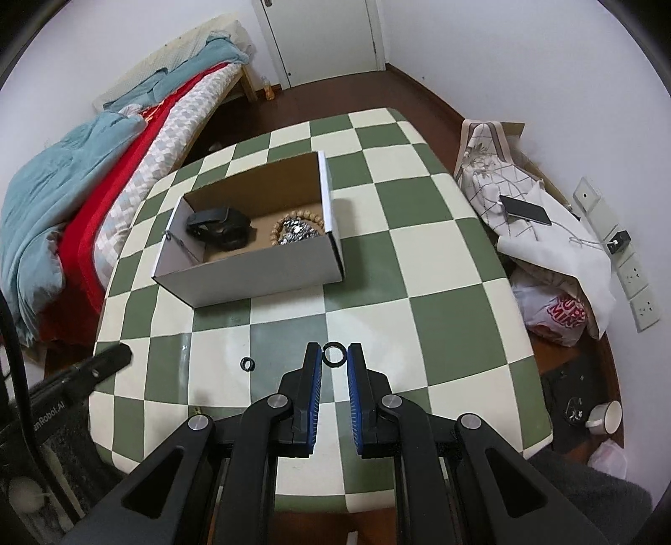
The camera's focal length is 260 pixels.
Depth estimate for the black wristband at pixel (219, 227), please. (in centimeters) Roughly 26.7 cm from the viewpoint.
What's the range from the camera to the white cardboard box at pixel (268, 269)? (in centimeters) 21.6 cm from the camera.
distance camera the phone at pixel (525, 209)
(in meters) Looks like 0.521 m.
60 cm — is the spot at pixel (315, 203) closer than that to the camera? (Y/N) Y.
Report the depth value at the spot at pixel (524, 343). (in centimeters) The spot at pixel (524, 343) sits about 18.2 cm away.
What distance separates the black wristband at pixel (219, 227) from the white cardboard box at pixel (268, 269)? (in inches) Best guess: 4.0 in.
